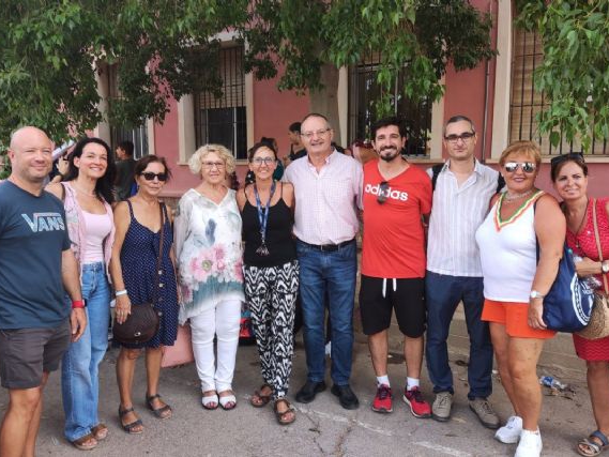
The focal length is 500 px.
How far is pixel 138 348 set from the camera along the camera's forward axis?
326cm

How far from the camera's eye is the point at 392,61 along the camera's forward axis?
4000 millimetres

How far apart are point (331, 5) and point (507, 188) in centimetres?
253

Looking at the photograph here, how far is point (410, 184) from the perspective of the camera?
10.9 ft

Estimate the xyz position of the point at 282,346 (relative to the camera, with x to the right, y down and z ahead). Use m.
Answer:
(-0.16, 0.83, 3.52)

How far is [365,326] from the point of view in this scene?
356 centimetres

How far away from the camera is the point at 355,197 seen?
362 centimetres

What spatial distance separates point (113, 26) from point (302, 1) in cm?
181

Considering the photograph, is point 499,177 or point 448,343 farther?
point 448,343

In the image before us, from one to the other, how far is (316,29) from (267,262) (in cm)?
274

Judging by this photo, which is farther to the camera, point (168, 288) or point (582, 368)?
point (582, 368)

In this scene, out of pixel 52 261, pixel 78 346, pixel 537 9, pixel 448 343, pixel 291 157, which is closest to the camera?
pixel 52 261

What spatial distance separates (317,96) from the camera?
19.9ft

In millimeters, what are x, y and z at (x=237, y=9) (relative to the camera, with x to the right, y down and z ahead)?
(-653, -2125, 4838)

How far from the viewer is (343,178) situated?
3522 mm

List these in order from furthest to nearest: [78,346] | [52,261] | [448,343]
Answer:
[448,343]
[78,346]
[52,261]

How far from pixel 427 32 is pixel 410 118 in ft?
7.48

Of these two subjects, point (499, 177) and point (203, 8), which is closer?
point (499, 177)

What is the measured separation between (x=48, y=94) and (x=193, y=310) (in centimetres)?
278

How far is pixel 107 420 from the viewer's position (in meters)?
3.45

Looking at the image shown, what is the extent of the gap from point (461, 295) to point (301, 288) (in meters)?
1.11

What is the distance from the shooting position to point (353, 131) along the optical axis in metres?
9.09

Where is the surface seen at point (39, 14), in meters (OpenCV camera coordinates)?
(-2.36, -1.90, 4.41)
